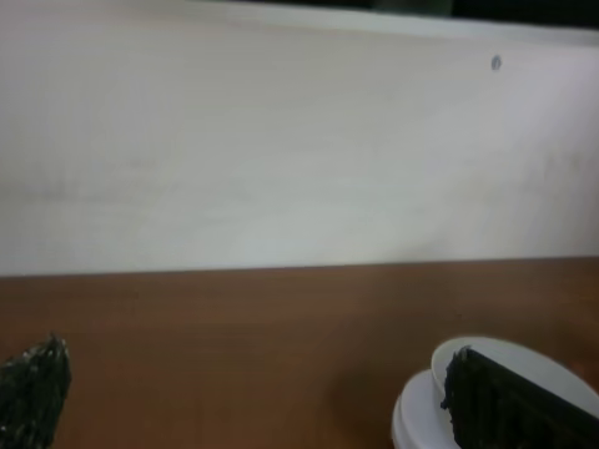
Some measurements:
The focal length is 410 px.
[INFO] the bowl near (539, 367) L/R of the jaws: right
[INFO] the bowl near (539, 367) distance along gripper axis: 18 cm
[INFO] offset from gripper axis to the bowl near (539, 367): right by 23 cm; down by 19 cm
